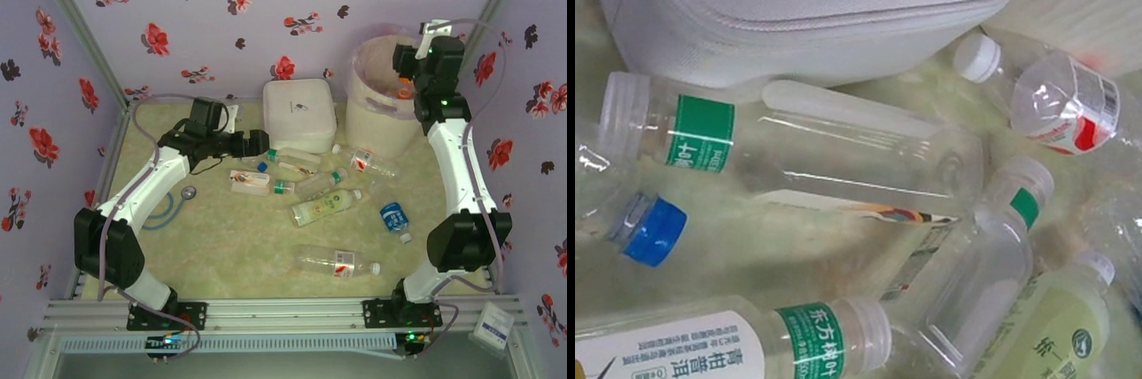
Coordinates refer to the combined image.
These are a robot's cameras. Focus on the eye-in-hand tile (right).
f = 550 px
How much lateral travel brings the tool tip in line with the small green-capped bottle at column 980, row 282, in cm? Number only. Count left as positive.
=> -6.9
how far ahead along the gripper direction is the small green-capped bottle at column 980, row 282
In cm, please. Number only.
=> 18.4
